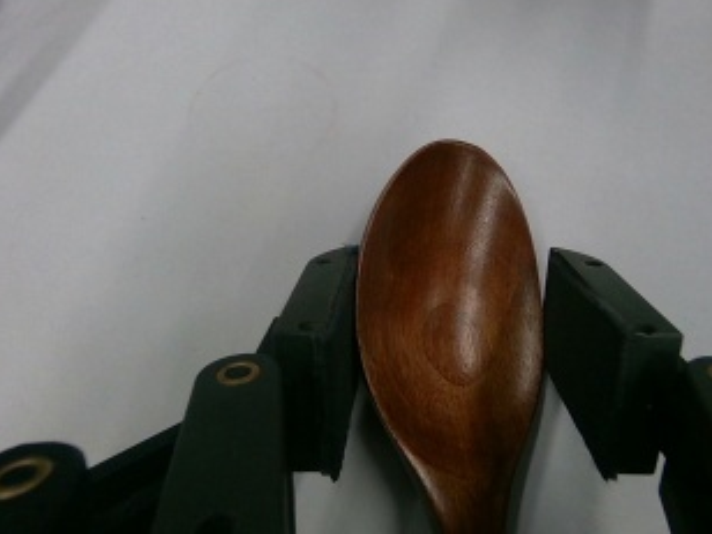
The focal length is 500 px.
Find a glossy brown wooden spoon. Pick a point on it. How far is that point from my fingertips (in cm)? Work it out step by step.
Where the fingertips would meet: at (452, 290), depth ≈ 11.4 cm
Glossy brown wooden spoon: at (447, 276), depth ≈ 8.9 cm
Ahead = object depth - fingertip depth = 8.9 - 11.4 = -2.5 cm
Right of the fingertips ≈ -0.3 cm
Down from the fingertips ≈ -0.4 cm
Distance = √(ahead² + right² + down²) = √((-2.5)² + (-0.3)² + (-0.4)²) = 2.5 cm
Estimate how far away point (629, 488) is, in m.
0.100
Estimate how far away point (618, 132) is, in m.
0.132
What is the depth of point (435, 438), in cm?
8.1
